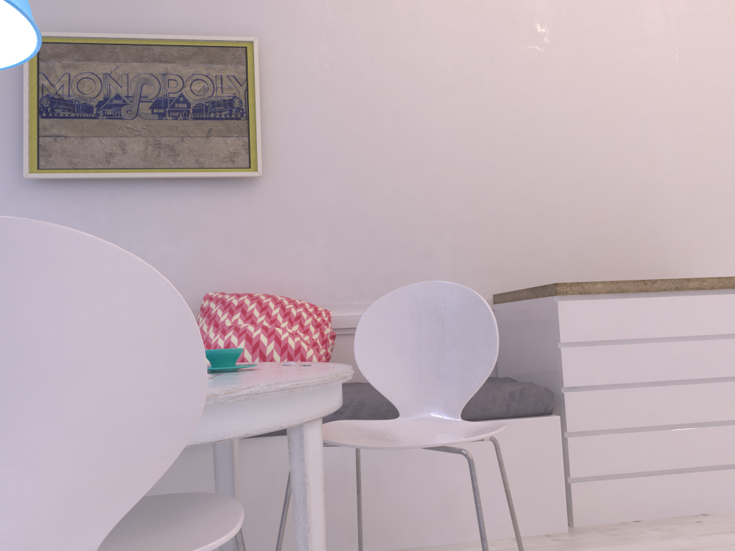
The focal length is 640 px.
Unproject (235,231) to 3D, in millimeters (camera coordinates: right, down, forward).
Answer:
(-581, -194, 2795)

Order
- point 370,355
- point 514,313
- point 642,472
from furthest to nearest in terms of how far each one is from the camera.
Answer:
point 514,313 > point 642,472 > point 370,355

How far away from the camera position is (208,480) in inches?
77.7

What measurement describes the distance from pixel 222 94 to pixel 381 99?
72cm

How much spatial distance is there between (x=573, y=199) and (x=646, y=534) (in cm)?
155

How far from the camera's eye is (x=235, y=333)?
2.32 metres

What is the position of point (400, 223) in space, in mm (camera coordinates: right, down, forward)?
(149, -238, 2910)

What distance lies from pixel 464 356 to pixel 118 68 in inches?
77.7

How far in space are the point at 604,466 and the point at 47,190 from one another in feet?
8.05

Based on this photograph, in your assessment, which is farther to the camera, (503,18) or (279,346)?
(503,18)

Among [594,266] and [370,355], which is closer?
[370,355]

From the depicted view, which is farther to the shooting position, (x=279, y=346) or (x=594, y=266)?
(x=594, y=266)

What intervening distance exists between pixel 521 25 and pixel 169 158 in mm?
1788

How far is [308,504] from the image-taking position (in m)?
1.08

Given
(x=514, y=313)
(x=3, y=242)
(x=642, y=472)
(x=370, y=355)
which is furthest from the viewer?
(x=514, y=313)

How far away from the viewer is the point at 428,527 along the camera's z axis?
81.1 inches

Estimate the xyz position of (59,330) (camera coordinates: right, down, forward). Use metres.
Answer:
(-0.34, 0.06, 0.69)

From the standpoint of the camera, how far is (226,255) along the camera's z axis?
2779 millimetres

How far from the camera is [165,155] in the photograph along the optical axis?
8.91 feet

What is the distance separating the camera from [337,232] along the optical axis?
2863mm

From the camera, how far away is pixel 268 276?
2.80 m

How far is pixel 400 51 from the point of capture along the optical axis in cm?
299

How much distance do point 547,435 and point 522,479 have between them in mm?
170
